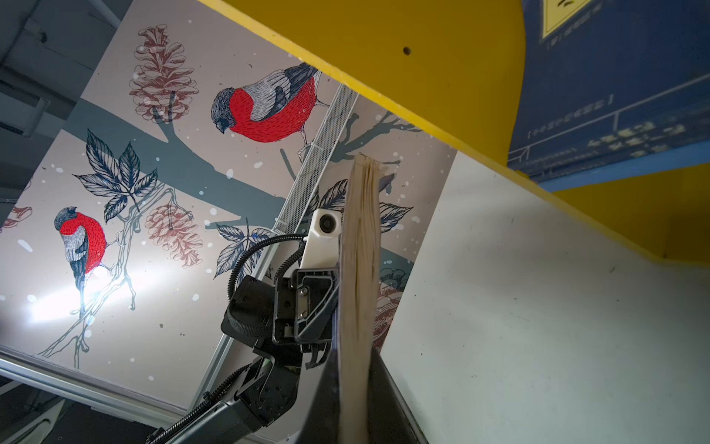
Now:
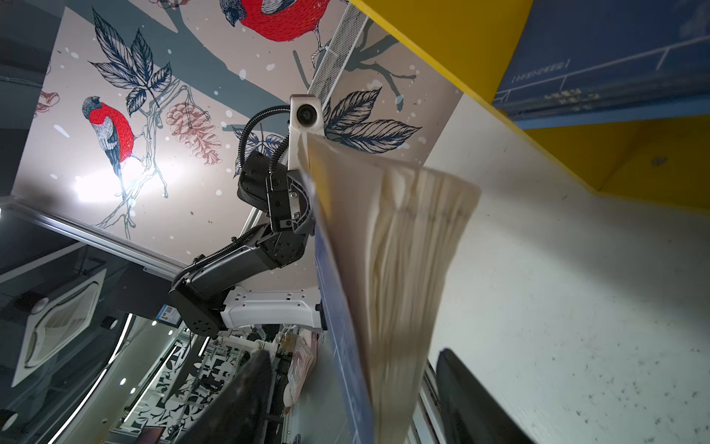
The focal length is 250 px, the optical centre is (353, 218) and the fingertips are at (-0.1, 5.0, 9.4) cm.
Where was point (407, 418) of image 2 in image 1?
out of view
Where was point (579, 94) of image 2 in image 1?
[648, 131]
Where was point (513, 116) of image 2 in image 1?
[537, 177]
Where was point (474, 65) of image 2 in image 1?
[479, 127]
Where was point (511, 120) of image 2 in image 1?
[535, 182]
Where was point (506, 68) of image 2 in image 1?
[513, 126]
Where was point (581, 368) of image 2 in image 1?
out of view
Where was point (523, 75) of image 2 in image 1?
[542, 127]
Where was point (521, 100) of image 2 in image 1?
[551, 155]
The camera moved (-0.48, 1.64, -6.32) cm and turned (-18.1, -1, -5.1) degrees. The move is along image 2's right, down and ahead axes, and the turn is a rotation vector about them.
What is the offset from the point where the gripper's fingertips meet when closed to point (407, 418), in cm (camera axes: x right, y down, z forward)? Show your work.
Match in image 1: out of view, so can't triangulate
Depth by eye ≈ 9.2 cm
Right of the camera ≈ 2.0 cm
Down from the camera ≈ 7.0 cm
Offset = (right, down, depth) − fingertips = (2.0, 7.0, 9.2) − (-0.1, 5.0, 9.4) = (2.1, 2.0, -0.2) cm
Between the fingers? maybe
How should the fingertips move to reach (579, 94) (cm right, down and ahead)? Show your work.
Match in image 1: (648, 131)
Lens distortion: small
With the camera's turn undone = (648, 131) rotated by (18.1, 1, 5.1) degrees = (721, 59)
Disparity in x = 721 − 579 = 142 px
Pixels from centre = 721 − 353 = 368 px
Depth = (focal length × move right − pixels from centre × move ahead) / disparity = (250 × (-0.48) − 368 × (-6.32)) / 142 = (-120 − (-2325.76)) / 142 = 2205.76 / 142 = 15.5 cm
Right of the camera ≈ 14.1 cm
Down from the camera ≈ -7.2 cm
Offset = (right, down, depth) − fingertips = (14.1, -7.2, 15.5) − (-0.1, 5.0, 9.4) = (14.2, -12.2, 6.1) cm
Between the fingers? no
